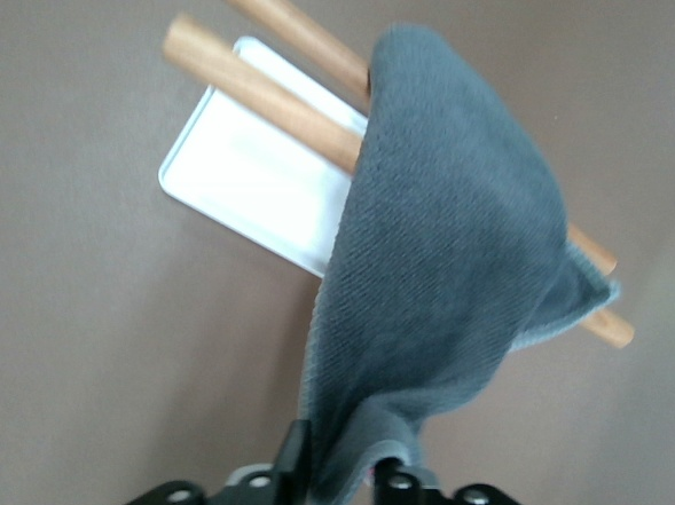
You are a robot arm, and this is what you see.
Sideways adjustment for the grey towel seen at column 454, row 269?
4.1cm to the right or so.

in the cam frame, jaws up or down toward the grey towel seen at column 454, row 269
The answer is up.

